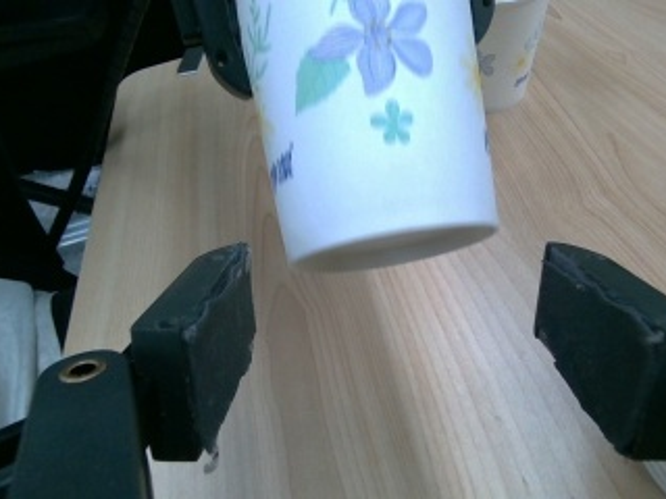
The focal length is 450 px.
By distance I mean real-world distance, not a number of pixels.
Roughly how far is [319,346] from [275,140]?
5.67 inches

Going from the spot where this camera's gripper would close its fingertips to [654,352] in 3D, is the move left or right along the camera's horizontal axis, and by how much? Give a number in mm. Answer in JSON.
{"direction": "right", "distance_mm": 31}

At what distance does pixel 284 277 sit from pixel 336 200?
170 mm

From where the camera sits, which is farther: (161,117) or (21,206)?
(21,206)

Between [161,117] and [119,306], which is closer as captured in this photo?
[119,306]

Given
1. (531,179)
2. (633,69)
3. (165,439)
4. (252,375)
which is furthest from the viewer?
(633,69)

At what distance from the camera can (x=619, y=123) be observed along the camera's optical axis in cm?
28.5

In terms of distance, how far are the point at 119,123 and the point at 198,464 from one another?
1.051 ft

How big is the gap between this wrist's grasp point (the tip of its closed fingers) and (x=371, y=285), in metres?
0.13

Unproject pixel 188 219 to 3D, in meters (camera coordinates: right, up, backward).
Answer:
(-0.097, 0.020, -0.310)

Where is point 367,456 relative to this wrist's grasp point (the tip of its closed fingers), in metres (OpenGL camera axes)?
(-0.001, -0.081, -0.079)

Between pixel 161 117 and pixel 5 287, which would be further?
pixel 161 117

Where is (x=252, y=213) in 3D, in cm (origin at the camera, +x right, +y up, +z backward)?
(-5.2, 2.4, -30.1)

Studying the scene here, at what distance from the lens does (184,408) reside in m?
0.07

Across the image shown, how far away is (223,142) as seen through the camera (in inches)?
14.16

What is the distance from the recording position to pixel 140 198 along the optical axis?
0.34m

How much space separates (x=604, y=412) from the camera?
0.07 metres

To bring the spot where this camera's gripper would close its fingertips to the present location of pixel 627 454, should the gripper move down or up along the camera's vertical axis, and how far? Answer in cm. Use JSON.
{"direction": "down", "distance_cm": 2.7}

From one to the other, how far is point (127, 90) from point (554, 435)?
45.8 centimetres

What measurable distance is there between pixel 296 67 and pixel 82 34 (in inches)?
11.18

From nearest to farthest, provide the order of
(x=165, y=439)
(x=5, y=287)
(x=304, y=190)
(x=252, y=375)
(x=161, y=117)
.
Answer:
(x=165, y=439) < (x=304, y=190) < (x=252, y=375) < (x=5, y=287) < (x=161, y=117)

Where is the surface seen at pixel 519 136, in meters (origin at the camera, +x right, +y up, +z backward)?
(0.125, 0.076, -0.296)

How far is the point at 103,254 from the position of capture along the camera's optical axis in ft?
1.00

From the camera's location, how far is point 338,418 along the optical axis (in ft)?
0.67

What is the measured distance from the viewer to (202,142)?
1.198 feet

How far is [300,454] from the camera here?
197 mm

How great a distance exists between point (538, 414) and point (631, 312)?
13.9cm
